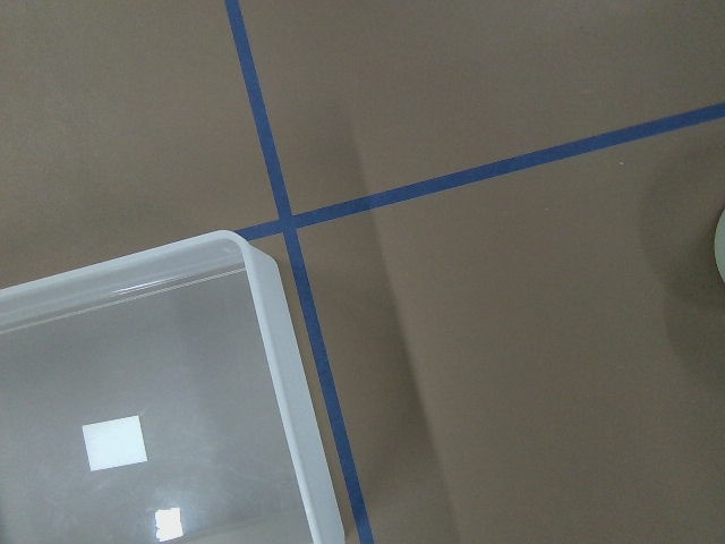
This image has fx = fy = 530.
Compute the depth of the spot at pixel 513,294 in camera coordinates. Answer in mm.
379

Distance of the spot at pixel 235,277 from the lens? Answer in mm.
391

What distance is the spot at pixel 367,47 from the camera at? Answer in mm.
383

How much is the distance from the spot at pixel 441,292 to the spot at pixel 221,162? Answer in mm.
188

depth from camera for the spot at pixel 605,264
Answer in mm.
375

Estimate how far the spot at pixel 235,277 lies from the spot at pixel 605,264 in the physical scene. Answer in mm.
268

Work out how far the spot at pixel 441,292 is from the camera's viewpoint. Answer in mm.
382

